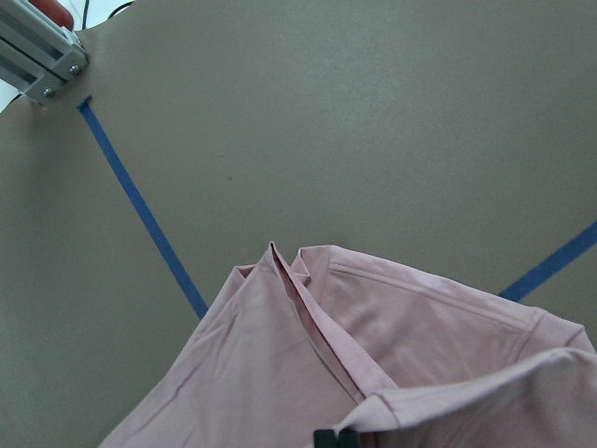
Query: Would point <397, 203> be more than 14 centimeters from the camera in this shot? Reply YES or NO.
Result: YES.
Query: What's the camera depth reading for point <187, 364>?
Result: 31 centimeters.
Query: Point <325, 79> vs point <340, 302>: is the first one nearer the camera? Reply YES or NO.
Result: NO.
Query: How far is point <358, 188> from me, looking through this camera?
Result: 30 centimeters.
